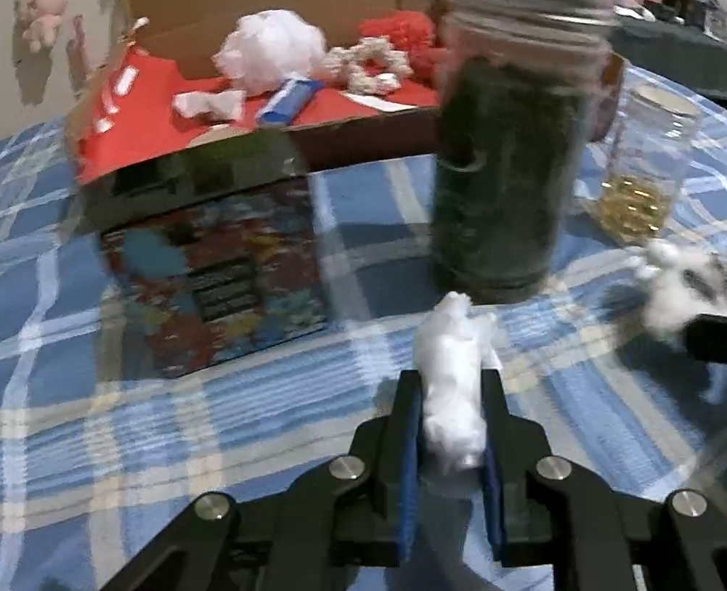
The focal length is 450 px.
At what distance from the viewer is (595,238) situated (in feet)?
0.664

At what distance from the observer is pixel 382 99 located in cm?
33.0

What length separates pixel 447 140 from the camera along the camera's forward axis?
144mm

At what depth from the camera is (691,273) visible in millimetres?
143

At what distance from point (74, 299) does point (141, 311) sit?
81mm

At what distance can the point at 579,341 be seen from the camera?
157 millimetres

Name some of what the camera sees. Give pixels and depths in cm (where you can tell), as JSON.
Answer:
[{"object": "tall jar", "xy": [515, 145], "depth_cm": 12.8}, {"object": "checked tablecloth", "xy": [11, 420]}, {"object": "tin", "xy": [214, 267], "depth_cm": 13.1}, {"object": "plush", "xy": [678, 287], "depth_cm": 13.8}, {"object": "white cotton wad", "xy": [454, 385], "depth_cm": 10.2}]

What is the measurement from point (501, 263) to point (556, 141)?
5.1 centimetres

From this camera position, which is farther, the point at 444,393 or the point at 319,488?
the point at 444,393

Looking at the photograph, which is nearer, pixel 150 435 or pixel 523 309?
pixel 150 435

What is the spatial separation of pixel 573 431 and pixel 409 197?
142 mm

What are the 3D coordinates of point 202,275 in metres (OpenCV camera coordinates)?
(-0.050, -0.006, 0.131)

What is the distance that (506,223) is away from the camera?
0.148m

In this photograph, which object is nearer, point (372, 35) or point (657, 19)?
point (372, 35)

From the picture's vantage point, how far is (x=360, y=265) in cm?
19.4

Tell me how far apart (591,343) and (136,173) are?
176 mm

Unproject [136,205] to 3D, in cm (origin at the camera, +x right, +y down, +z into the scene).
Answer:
(-6.7, -2.5, 11.7)

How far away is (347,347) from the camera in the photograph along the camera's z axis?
0.158 meters
